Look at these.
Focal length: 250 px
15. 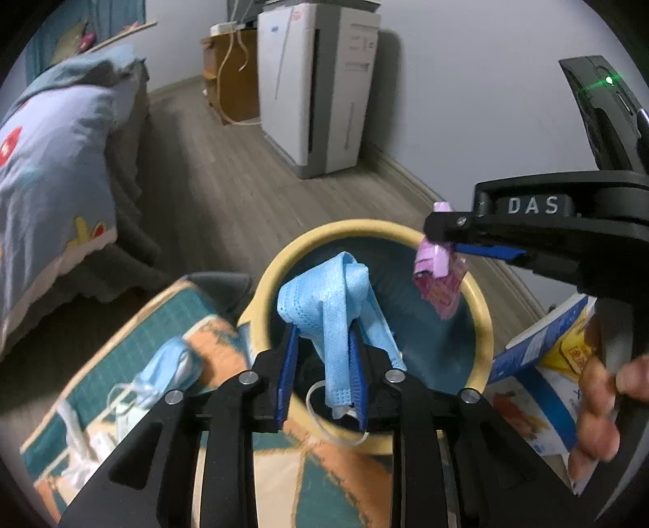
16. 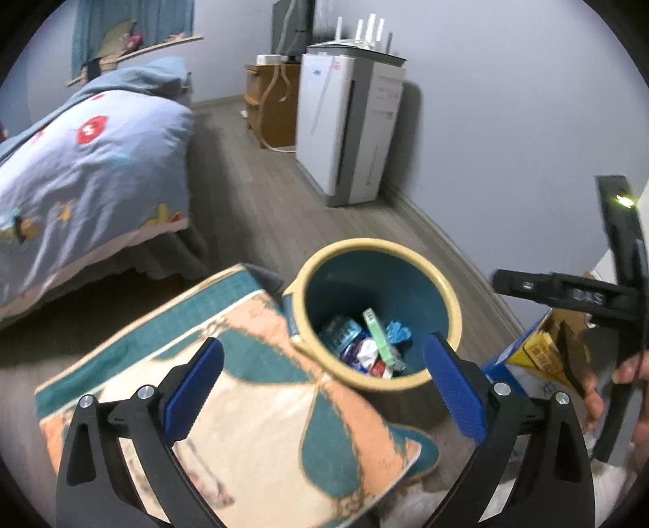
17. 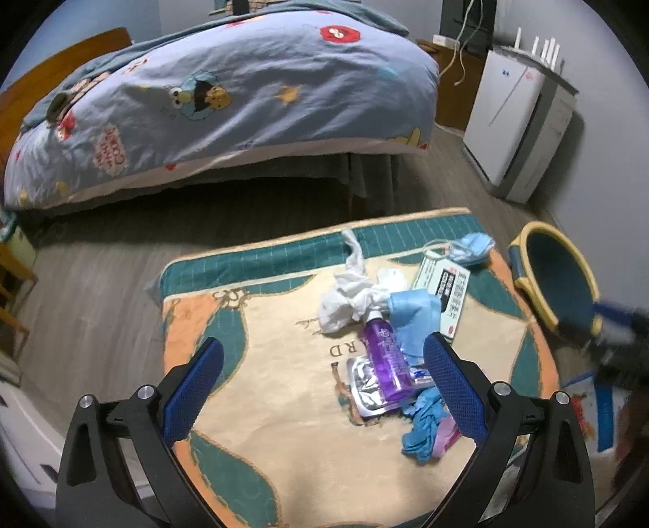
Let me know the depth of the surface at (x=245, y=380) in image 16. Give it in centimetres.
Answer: 28.4 cm
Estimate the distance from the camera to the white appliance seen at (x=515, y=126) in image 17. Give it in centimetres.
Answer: 57.0 cm
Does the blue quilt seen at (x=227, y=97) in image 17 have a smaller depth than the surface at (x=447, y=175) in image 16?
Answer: yes
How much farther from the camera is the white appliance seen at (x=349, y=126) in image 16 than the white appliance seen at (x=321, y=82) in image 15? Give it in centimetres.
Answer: 18.0 cm
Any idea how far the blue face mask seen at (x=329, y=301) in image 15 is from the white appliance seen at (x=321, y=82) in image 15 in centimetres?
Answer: 65.6 cm
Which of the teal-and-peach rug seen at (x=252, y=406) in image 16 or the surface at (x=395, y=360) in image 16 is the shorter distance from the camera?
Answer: the teal-and-peach rug seen at (x=252, y=406) in image 16
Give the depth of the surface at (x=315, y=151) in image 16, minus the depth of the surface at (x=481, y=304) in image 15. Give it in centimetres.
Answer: 64.7 cm
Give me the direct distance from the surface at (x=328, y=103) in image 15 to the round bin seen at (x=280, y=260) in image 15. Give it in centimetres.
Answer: 56.7 cm
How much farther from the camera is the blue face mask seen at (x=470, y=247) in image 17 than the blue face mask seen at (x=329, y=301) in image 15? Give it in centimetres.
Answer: 20.3 cm
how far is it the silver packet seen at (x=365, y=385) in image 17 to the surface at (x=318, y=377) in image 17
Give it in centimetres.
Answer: 5.1 cm
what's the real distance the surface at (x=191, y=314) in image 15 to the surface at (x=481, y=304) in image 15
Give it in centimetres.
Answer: 33.0 cm
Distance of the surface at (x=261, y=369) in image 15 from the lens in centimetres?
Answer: 8.4 cm
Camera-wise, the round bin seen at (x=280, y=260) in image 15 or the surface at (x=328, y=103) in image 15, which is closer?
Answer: the round bin seen at (x=280, y=260) in image 15
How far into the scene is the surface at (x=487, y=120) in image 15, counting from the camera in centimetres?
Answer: 41.4 cm
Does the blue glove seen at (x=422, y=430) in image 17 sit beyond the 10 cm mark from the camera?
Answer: yes
